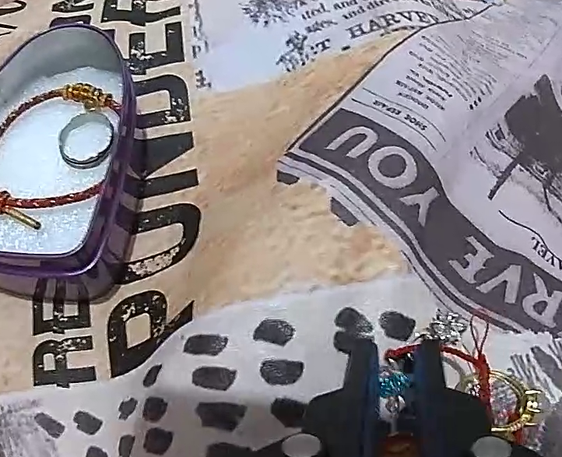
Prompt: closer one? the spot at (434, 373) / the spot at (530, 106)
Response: The spot at (434, 373).

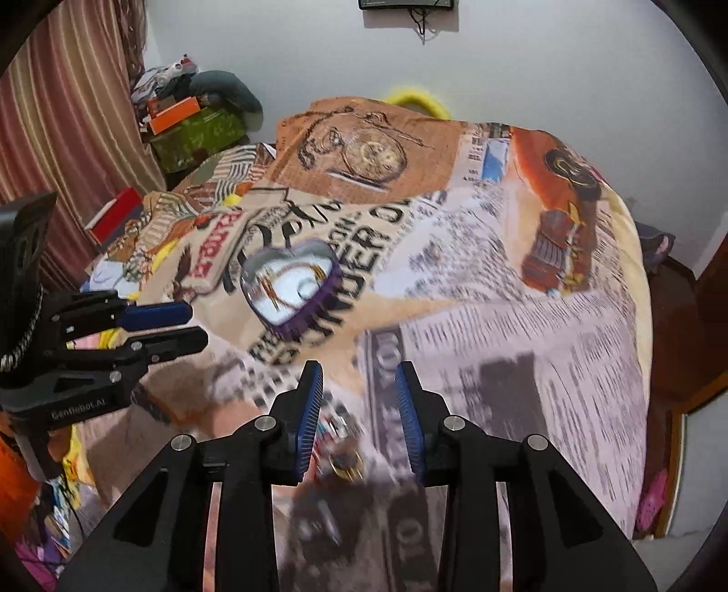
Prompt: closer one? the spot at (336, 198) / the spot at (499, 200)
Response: The spot at (499, 200).

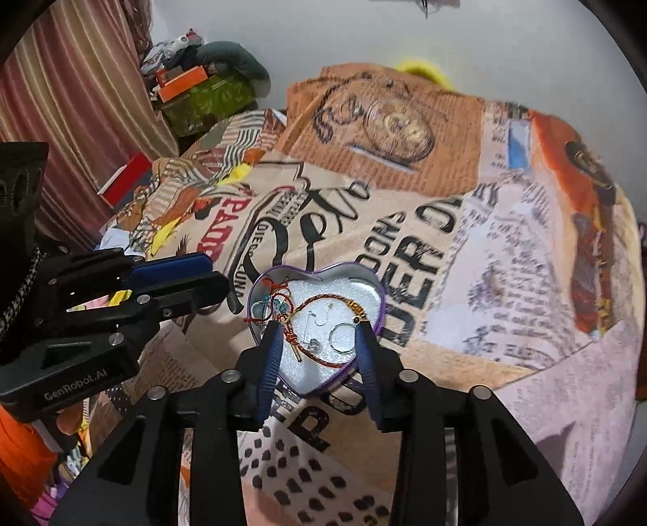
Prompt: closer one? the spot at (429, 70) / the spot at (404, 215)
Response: The spot at (404, 215).

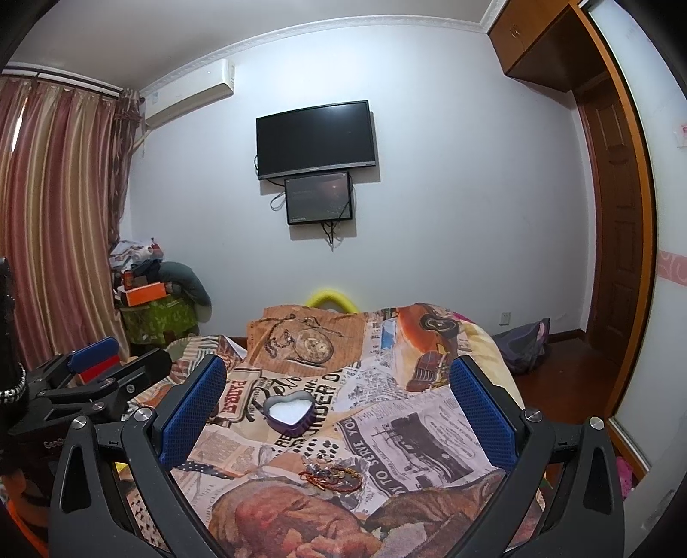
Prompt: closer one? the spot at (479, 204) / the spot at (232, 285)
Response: The spot at (479, 204).

